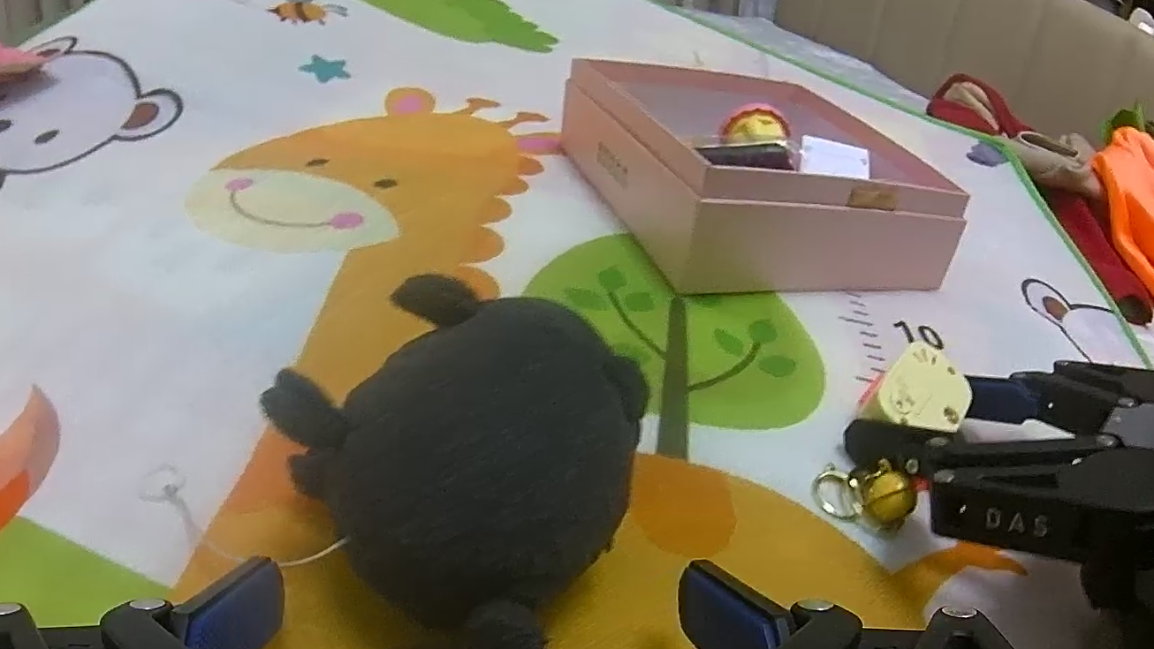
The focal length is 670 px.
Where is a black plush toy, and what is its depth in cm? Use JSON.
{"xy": [474, 471], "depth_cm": 13.3}
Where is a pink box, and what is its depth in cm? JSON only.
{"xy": [719, 228], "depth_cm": 28.1}
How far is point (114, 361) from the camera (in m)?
0.243
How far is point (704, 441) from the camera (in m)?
0.225
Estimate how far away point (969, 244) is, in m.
0.399
